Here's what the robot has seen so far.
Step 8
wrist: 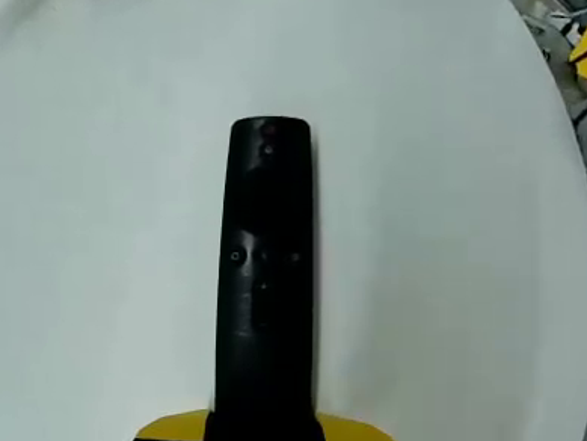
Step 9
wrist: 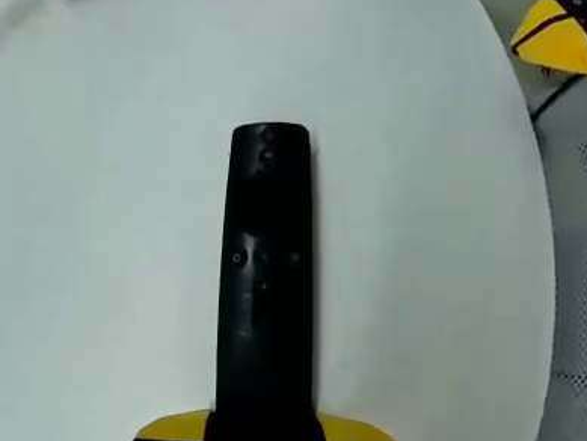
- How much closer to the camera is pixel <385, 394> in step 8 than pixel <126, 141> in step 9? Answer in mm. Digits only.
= 42
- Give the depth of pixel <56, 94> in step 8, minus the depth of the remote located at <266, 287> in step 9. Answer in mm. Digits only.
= 59
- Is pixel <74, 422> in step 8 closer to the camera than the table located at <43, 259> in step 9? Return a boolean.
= True
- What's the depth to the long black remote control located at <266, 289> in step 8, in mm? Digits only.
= 113
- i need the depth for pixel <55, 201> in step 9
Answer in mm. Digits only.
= 146
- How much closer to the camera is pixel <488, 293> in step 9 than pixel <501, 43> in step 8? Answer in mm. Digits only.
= 63
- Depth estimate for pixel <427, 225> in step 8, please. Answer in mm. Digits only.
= 144
